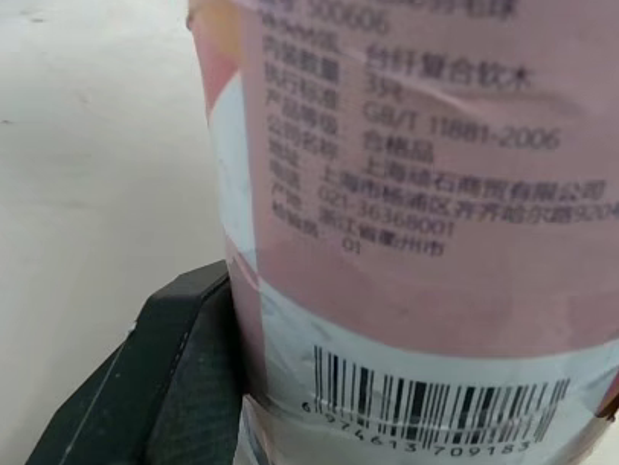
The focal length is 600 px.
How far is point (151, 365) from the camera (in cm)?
6.3
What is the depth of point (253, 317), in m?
0.069
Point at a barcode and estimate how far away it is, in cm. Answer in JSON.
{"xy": [420, 412], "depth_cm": 6.4}
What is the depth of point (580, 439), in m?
0.074
